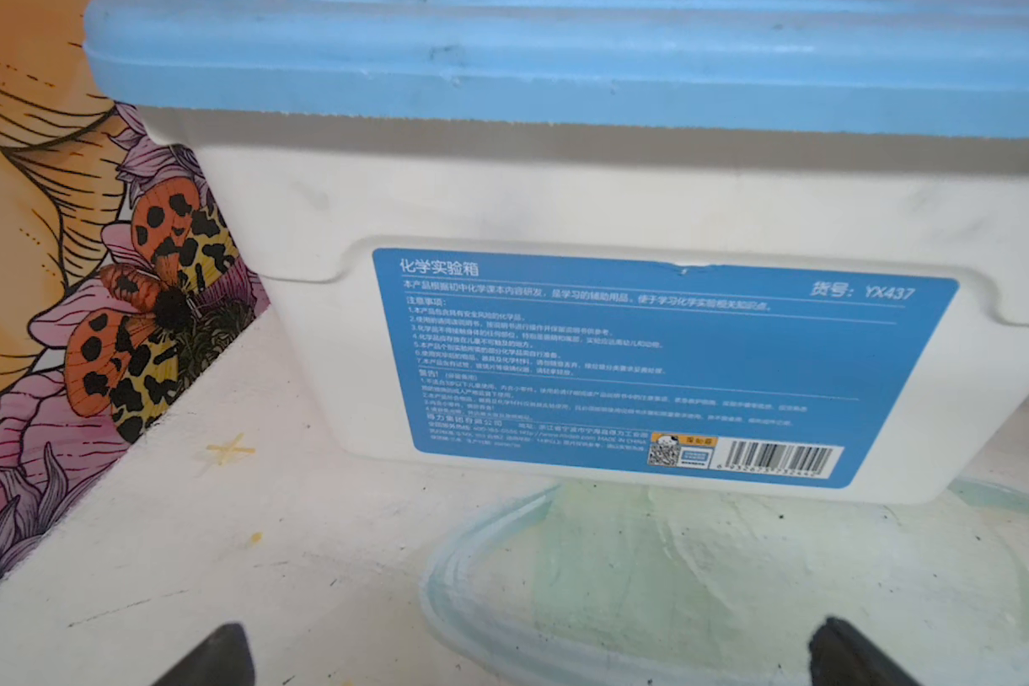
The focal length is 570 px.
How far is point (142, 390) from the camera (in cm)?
33.0
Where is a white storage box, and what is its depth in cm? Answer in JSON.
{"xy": [666, 207], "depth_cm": 15.3}
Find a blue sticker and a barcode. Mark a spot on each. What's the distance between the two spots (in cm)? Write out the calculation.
Blue sticker: at (733, 372), depth ~ 19.3 cm
Barcode: at (744, 456), depth ~ 22.2 cm
Offset across the image ~ 3.6 cm
Depth offset = 22.2 - 19.3 = 2.9 cm
Total distance = sqrt(offset across the image**2 + depth offset**2) = sqrt(3.6**2 + 2.9**2) = 4.6 cm
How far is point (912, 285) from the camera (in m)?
0.164
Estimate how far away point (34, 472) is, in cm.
27.7
